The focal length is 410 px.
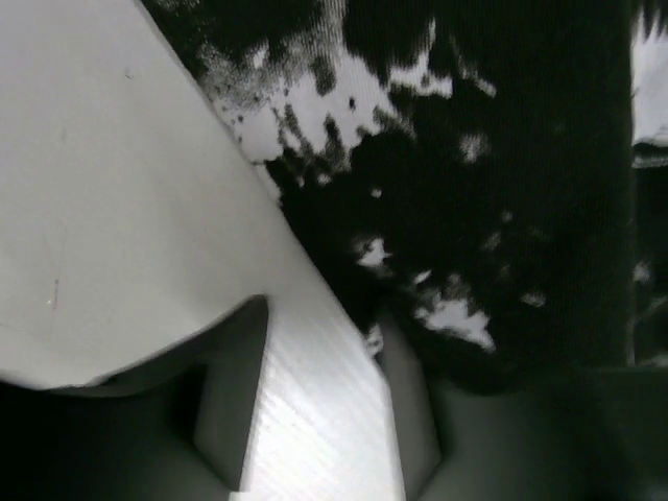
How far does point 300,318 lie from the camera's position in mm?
153

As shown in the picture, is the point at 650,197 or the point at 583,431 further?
the point at 650,197

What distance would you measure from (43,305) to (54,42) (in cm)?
8.4

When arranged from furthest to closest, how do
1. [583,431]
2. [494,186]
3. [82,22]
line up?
1. [494,186]
2. [82,22]
3. [583,431]

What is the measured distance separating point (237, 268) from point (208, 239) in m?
0.014

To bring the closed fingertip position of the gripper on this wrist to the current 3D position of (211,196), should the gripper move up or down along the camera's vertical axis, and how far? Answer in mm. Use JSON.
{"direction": "up", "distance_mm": 36}

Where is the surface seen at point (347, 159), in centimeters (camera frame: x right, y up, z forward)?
(0.3, 3.2, 13.5)

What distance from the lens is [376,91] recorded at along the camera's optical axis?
0.128m

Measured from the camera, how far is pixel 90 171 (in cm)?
13.0

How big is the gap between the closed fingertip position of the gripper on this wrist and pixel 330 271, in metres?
0.012

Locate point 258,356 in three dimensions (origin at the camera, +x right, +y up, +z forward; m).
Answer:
(-0.025, -0.032, 0.132)

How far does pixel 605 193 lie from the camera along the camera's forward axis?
0.481 feet

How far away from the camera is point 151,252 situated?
0.456ft

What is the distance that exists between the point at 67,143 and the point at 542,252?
0.547 feet

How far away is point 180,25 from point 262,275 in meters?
0.081

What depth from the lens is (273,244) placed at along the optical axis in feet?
0.471

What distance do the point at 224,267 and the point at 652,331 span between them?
0.569ft

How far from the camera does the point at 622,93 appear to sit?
13.6 cm

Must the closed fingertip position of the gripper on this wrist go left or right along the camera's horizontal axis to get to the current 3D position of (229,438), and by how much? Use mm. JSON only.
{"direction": "left", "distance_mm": 20}

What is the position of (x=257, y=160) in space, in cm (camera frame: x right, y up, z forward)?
(-2.6, 3.1, 13.3)

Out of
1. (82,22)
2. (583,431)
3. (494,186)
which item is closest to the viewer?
(583,431)

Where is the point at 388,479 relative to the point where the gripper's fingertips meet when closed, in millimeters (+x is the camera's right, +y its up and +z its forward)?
(29, -82, 29)

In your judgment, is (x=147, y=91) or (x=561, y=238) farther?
(x=561, y=238)

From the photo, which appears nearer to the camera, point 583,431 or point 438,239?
point 583,431

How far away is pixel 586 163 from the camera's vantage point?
0.143 m

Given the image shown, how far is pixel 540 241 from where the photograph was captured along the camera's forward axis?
15.1 cm

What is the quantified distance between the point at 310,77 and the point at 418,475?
0.109m
